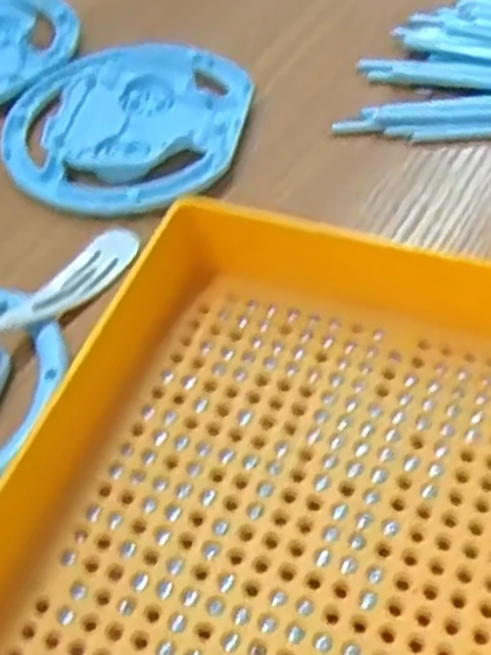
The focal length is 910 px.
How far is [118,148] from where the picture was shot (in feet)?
1.231

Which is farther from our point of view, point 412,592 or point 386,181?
point 386,181

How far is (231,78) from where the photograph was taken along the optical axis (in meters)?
0.391

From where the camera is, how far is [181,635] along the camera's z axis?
22.1 cm

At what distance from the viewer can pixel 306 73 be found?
0.416 m

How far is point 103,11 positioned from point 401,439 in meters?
0.381

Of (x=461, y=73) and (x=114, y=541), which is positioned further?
(x=461, y=73)

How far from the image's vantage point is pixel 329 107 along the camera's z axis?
391 mm

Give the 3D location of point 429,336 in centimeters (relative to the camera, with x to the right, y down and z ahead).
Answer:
(5.6, 0.3, 27.5)

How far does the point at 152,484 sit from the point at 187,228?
0.274 feet

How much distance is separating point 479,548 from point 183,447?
0.085 meters

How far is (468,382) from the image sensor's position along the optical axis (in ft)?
0.870

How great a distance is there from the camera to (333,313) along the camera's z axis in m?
0.284

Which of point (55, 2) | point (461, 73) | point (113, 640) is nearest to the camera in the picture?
point (113, 640)

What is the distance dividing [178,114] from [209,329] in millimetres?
130

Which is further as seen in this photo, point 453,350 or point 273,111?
point 273,111

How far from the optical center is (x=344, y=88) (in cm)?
40.2

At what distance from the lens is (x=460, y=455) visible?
0.249 meters

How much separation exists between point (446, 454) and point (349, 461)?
0.089 feet

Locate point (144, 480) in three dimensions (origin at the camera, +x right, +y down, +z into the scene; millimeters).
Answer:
(-28, 42, 252)

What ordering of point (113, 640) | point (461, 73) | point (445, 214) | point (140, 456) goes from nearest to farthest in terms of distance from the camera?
point (113, 640) < point (140, 456) < point (445, 214) < point (461, 73)

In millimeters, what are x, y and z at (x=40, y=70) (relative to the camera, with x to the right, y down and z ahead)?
(-91, -114, 404)

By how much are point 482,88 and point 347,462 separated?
0.661 ft
